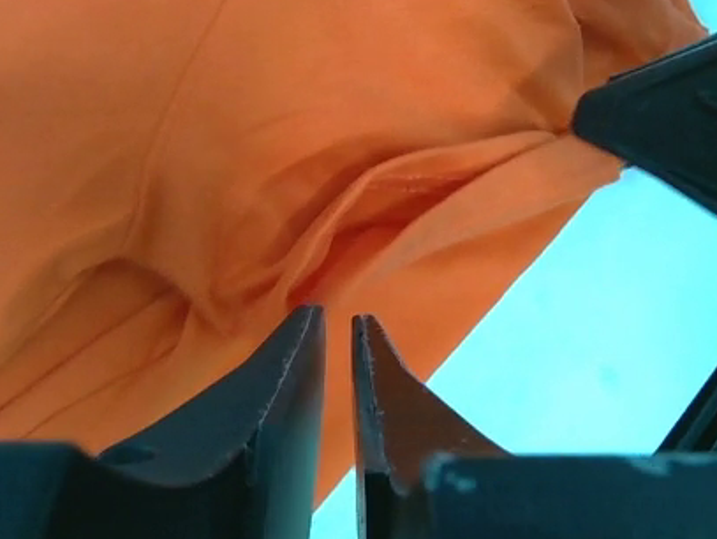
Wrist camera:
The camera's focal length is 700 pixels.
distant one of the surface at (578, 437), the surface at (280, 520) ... the surface at (578, 437)
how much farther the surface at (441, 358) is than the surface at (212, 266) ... 5.2 cm
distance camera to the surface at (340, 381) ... 22.7 cm
